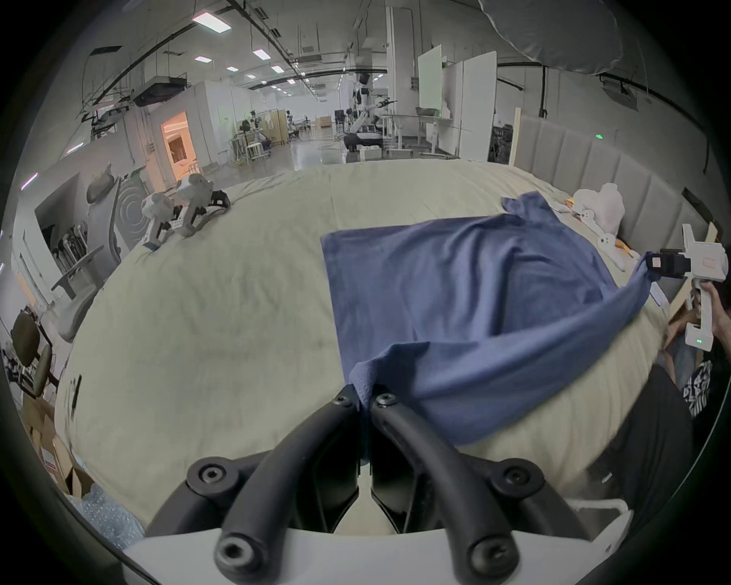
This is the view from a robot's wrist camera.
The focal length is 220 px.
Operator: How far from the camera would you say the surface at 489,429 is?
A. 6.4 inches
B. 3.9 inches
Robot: A
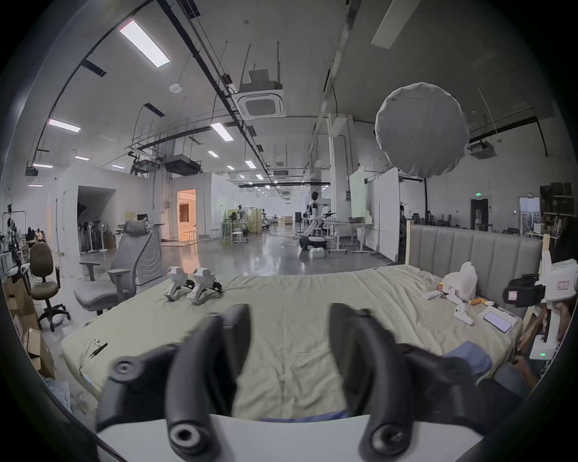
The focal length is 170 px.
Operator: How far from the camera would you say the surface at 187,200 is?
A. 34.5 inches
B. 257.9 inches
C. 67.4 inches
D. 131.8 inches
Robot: B
